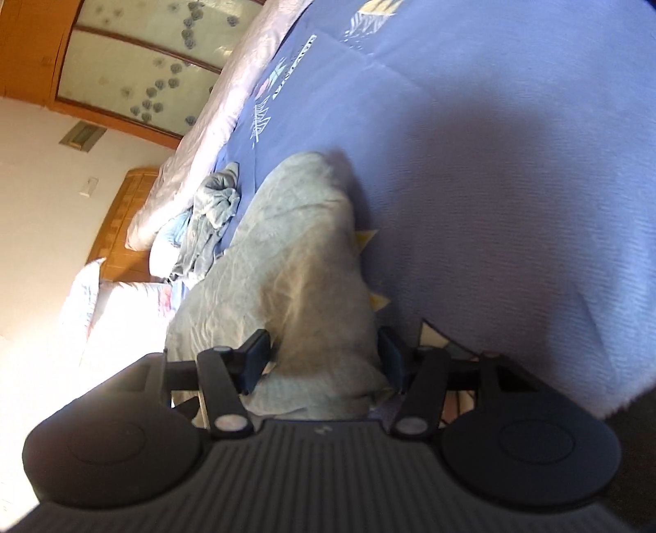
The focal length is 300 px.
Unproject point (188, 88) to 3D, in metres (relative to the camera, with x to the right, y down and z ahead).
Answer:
(-1.065, -1.395, 1.946)

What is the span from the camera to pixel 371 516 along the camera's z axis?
0.113ft

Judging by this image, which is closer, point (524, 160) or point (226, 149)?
point (524, 160)

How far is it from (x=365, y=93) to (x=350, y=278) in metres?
0.211

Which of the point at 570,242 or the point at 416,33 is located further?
the point at 416,33

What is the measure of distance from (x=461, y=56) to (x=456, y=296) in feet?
0.552

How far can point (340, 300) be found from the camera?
13.3 cm

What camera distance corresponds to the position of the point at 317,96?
37.1 centimetres

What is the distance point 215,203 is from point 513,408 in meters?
0.599

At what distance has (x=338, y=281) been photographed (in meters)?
0.139

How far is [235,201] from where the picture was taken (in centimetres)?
56.3

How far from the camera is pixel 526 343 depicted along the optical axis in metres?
0.102

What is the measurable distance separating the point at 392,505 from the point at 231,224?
22.24 inches

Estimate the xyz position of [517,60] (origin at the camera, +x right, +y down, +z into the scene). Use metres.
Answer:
(0.115, -0.121, 0.123)

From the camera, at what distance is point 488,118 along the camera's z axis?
0.457 ft

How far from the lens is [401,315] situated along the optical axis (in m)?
0.164

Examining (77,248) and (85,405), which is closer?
(85,405)

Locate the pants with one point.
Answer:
(303, 262)
